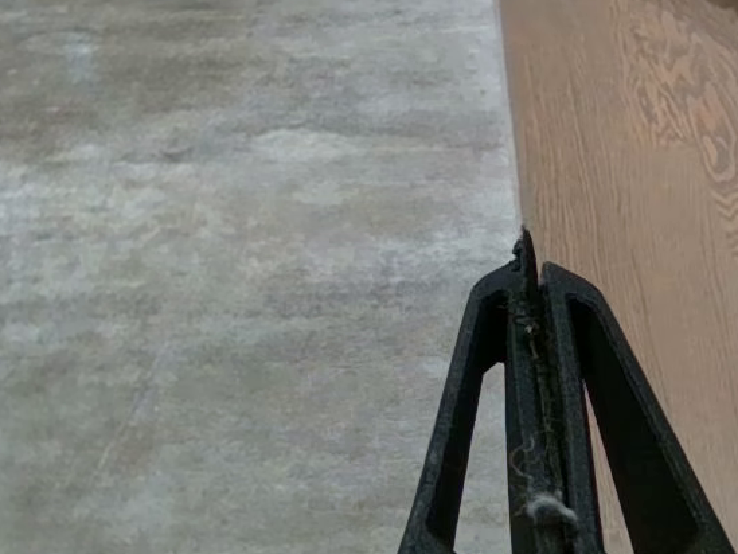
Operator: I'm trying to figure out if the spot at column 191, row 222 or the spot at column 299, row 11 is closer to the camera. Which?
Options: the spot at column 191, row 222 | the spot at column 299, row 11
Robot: the spot at column 191, row 222
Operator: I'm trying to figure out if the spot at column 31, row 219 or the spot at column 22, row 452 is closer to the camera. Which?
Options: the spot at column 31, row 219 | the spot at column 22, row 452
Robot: the spot at column 22, row 452
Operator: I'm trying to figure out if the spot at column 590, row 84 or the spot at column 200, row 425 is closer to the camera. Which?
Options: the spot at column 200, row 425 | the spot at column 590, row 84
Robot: the spot at column 200, row 425
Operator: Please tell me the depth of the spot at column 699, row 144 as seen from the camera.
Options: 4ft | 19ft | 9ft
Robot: 4ft
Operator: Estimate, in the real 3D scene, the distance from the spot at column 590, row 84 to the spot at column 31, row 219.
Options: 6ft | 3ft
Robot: 3ft
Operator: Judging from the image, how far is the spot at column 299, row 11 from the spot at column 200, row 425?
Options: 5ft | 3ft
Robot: 3ft
